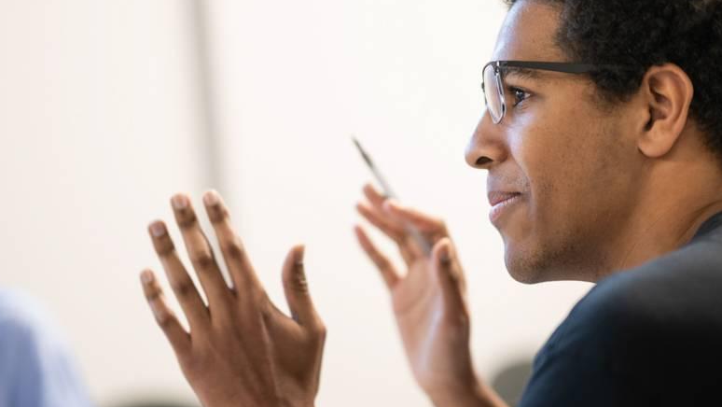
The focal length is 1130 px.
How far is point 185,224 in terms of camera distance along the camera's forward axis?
1213mm

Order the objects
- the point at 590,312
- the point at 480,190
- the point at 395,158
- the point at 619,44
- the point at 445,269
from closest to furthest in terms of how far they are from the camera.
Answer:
the point at 590,312
the point at 619,44
the point at 445,269
the point at 480,190
the point at 395,158

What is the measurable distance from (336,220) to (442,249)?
7.40 ft

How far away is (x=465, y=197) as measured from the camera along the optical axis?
10.3ft

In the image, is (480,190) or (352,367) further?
(352,367)

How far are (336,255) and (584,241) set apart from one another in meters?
2.60

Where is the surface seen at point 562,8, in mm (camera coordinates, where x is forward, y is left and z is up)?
(1268, -223, 215)

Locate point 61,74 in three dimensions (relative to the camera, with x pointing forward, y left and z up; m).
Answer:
(3.67, 0.98, 0.42)

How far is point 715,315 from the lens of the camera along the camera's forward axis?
0.92 m

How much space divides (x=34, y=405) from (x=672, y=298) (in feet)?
6.19

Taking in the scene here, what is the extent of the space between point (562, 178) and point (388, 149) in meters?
2.30

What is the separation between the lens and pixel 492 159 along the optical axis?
134cm

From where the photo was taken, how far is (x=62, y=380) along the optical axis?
2547 mm

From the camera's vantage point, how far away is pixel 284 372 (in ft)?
4.09

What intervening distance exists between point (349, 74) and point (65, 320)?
48.6 inches

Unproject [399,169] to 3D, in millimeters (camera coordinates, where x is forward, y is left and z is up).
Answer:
(3489, -119, 104)

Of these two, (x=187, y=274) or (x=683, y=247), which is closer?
(x=683, y=247)

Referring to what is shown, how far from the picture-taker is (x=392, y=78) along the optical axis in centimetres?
350

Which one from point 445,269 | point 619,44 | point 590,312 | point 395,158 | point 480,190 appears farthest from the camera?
point 395,158

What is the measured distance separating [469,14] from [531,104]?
159cm

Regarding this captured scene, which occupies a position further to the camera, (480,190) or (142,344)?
(142,344)

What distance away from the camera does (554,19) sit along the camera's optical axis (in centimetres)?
127

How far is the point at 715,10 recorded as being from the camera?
3.96ft
